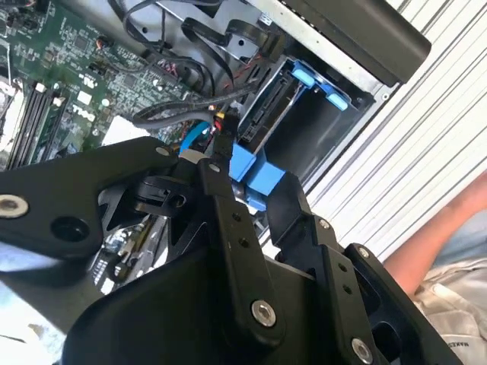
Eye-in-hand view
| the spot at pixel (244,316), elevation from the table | 0.329 meters. |
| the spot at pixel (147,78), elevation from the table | 0.016 meters. |
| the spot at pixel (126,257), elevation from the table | 0.046 meters. |
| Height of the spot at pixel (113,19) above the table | 0.000 meters. |
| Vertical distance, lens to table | 0.369 meters. |
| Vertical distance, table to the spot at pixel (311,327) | 0.321 meters. |
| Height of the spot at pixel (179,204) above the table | 0.275 meters. |
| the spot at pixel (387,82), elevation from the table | 0.168 meters. |
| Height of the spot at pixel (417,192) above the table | 0.000 meters. |
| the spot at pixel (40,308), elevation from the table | 0.329 meters. |
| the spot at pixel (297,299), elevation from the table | 0.313 meters. |
